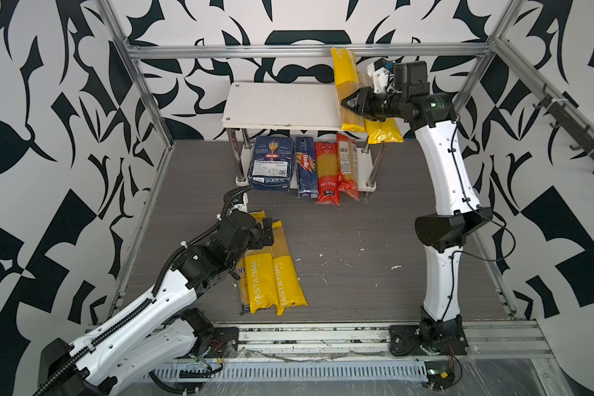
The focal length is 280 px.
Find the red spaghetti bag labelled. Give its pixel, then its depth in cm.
(346, 151), 105.2 cm
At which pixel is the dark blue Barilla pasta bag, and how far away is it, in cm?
(271, 157), 99.7 cm
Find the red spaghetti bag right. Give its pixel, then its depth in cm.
(327, 171), 101.6 cm
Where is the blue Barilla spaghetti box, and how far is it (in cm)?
(305, 149), 106.6 cm
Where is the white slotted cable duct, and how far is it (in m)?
(218, 371), 0.709 m
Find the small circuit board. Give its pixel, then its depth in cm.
(440, 374), 71.0 cm
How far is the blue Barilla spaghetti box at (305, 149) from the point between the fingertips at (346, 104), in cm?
31.5
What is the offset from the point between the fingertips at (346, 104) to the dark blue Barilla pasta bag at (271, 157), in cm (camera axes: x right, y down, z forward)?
-22.4, 13.7, 21.0
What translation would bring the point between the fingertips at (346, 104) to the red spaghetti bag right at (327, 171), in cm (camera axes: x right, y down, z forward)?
-2.4, 18.6, 23.0
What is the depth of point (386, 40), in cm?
93.4
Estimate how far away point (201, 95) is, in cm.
110.3
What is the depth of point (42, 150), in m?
0.644
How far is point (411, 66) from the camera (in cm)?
58.5
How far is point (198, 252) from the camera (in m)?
0.544
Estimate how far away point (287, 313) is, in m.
0.798
